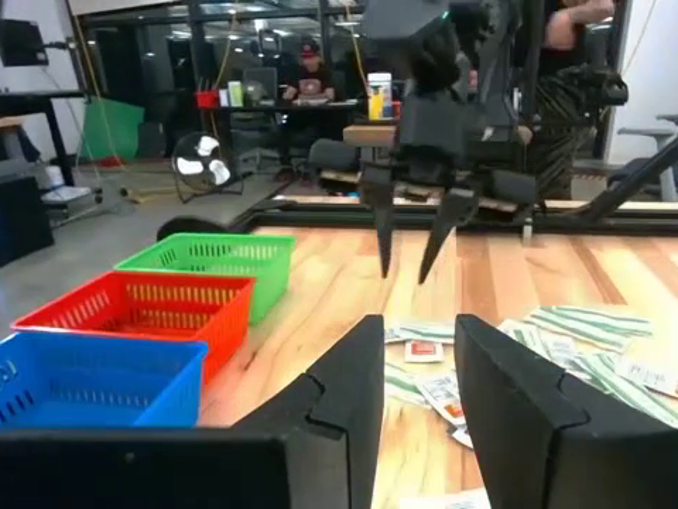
- Give the sideways, vertical and forward/back distances from the fingertips to the long green-striped strip at pixel (598, 362). Answer in inches. Answer in JSON. Positive means left and up and forward.
- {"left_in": -6.6, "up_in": -5.9, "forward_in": 8.8}
